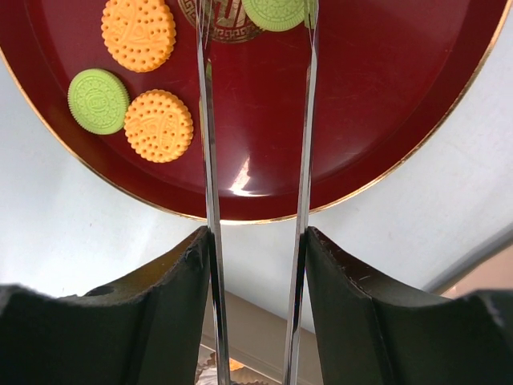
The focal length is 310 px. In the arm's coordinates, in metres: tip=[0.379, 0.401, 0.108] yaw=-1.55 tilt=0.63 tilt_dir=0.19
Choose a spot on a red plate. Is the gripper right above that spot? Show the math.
Red plate: at (397, 60)
Spot straight below the gripper: (272, 188)
Offset right in the image ≈ 0.077 m
Offset up in the image ≈ 0.084 m
Image right, in the arm's axes = (cos(yaw), sin(yaw)) = (cos(-1.55), sin(-1.55)) = (0.021, -1.000)
Image up, in the arm's axes = (-sin(yaw), cos(yaw)) = (1.000, 0.021)
Move = offset right · image right + offset up · image up = 0.077 · (0.021, -1.000) + 0.084 · (1.000, 0.021) = (0.086, -0.075) m
Target = tip + move = (0.379, 0.401) + (0.086, -0.075) = (0.465, 0.326) m
Distance to move = √(0.086² + (-0.075)²) = 0.114 m
Lined up (within 0.02 m)? 0.114 ≥ 0.02, so no
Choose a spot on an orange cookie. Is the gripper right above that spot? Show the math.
Orange cookie: at (138, 27)
Spot straight below the gripper: (272, 188)
Offset right in the image ≈ -0.083 m
Offset up in the image ≈ 0.106 m
Image right, in the arm's axes = (cos(yaw), sin(yaw)) = (cos(-1.55), sin(-1.55)) = (0.021, -1.000)
Image up, in the arm's axes = (-sin(yaw), cos(yaw)) = (1.000, 0.021)
Move = offset right · image right + offset up · image up = -0.083 · (0.021, -1.000) + 0.106 · (1.000, 0.021) = (0.104, 0.085) m
Target = tip + move = (0.379, 0.401) + (0.104, 0.085) = (0.483, 0.486) m
Distance to move = √(0.104² + 0.085²) = 0.134 m
Lined up (within 0.02 m)? 0.134 ≥ 0.02, so no
